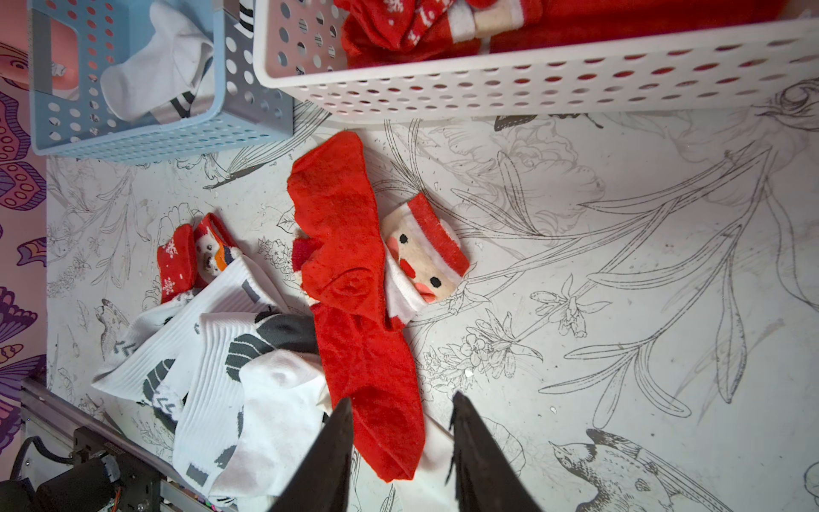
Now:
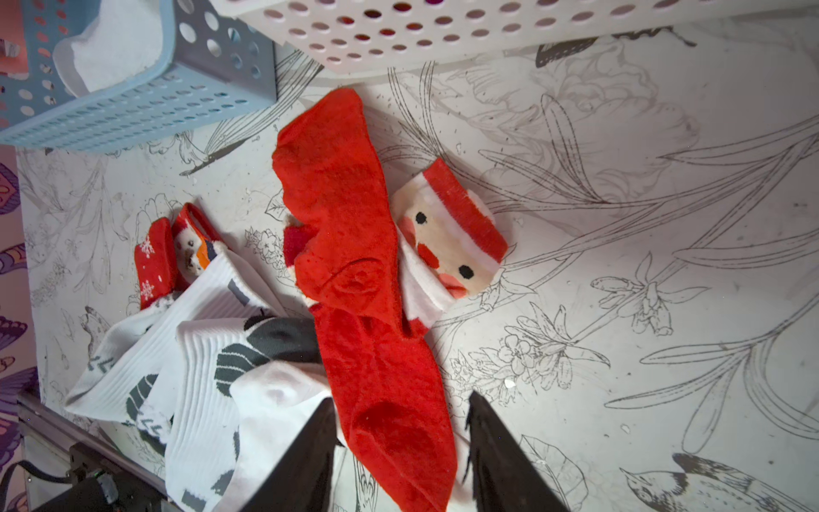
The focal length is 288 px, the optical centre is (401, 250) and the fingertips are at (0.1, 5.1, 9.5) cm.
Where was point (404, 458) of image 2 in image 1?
[382, 431]
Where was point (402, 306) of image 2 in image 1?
[386, 306]
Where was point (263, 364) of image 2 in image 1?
[269, 352]
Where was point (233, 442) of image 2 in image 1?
[237, 420]
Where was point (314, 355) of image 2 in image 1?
[312, 346]
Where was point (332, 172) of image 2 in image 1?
[336, 198]
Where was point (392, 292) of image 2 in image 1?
[378, 295]
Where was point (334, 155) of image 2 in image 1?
[338, 184]
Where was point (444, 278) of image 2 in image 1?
[418, 286]
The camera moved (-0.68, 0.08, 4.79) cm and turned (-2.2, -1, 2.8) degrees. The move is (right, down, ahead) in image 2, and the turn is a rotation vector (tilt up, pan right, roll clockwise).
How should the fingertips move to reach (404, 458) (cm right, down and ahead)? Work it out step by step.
In image 1: (382, 431)
Lens distortion: small
With the camera's turn undone = (382, 431) rotated by (2.2, 1, -2.8) degrees = (396, 416)
Parallax in y = 416 - 458 = -42 px
Pixels from centre = 416 - 250 = 166 px
Depth = (focal length * move down - pixels from centre * move ahead) / parallax = (288 * 0.08 - 166 * 4.79) / (-42) = (23.04 - 795.14) / (-42) = -772.1 / (-42) = 18.4 cm
Right of the camera: about 0.2 cm
Down from the camera: about 12.4 cm
Offset = (right, down, depth) - fingertips = (0.2, 12.4, 18.4) - (0.1, 5.1, 9.5) = (0.1, 7.3, 8.9) cm
Between the fingers? no
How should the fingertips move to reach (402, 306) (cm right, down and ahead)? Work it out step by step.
In image 1: (386, 306)
Lens distortion: small
With the camera's turn undone = (386, 306) rotated by (2.2, 1, -2.8) degrees = (394, 295)
Parallax in y = 295 - 306 = -11 px
Pixels from centre = 295 - 250 = 45 px
Depth = (focal length * move down - pixels from centre * move ahead) / parallax = (288 * 0.08 - 45 * 4.79) / (-11) = (23.04 - 215.55) / (-11) = -192.51 / (-11) = 17.5 cm
Right of the camera: about 0.1 cm
Down from the camera: about 3.1 cm
Offset = (right, down, depth) - fingertips = (0.1, 3.1, 17.5) - (0.1, 5.1, 9.5) = (0.0, -2.0, 8.0) cm
Between the fingers? no
